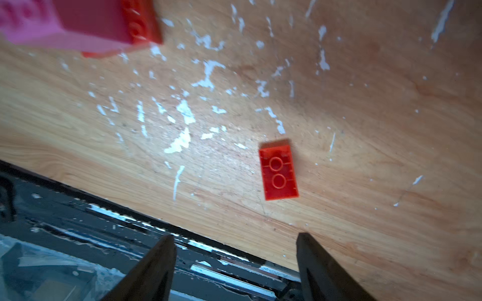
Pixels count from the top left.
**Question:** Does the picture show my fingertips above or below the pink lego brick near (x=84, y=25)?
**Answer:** Below.

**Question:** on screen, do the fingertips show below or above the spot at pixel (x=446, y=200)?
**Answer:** Below.

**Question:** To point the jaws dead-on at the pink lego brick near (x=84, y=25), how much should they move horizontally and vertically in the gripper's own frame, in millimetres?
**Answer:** Left by 87 millimetres; up by 103 millimetres.

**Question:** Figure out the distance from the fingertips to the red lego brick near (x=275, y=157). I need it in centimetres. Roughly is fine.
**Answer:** 10 centimetres.

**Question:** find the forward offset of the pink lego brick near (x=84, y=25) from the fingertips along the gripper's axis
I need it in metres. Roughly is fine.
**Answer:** 0.05 metres.

